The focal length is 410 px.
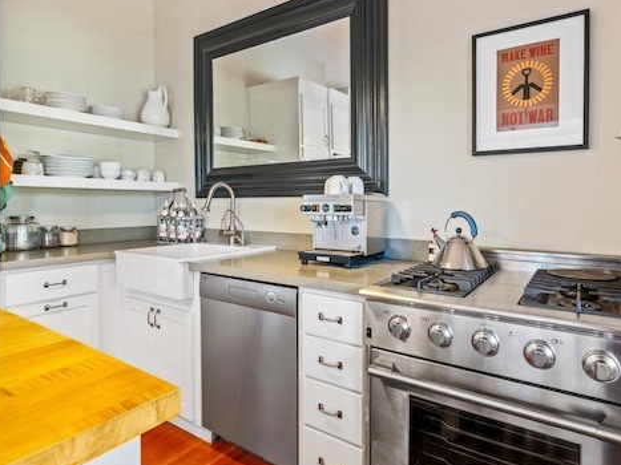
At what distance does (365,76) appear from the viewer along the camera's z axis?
6.63ft

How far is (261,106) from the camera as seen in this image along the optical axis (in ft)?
8.23

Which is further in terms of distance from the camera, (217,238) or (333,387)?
(217,238)

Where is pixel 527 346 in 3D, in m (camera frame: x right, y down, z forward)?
(0.56, 0.29, 1.06)

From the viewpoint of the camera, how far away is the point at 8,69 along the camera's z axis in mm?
2452

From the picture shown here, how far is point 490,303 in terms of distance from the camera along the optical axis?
1148 mm

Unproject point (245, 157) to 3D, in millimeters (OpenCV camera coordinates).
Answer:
(-407, -477, 2619)

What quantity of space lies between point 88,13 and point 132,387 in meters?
3.01

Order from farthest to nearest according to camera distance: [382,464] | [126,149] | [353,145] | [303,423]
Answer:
[126,149] > [353,145] > [303,423] > [382,464]

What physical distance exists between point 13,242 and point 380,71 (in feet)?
7.26

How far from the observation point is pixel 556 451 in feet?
3.49

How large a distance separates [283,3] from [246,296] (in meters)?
1.70

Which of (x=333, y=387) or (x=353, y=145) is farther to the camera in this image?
(x=353, y=145)

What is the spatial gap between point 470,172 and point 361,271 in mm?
649

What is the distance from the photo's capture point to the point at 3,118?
2432 millimetres

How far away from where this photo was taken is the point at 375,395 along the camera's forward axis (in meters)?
1.37

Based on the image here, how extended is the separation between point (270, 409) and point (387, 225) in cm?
97

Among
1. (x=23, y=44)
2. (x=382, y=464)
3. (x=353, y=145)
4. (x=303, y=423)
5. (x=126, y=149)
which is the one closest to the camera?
(x=382, y=464)

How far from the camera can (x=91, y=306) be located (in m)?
2.31

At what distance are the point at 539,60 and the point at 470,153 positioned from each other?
0.44 metres

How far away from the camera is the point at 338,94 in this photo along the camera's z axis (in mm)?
2128

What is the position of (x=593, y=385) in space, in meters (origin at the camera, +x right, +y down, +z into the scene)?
(0.68, 0.37, 0.99)
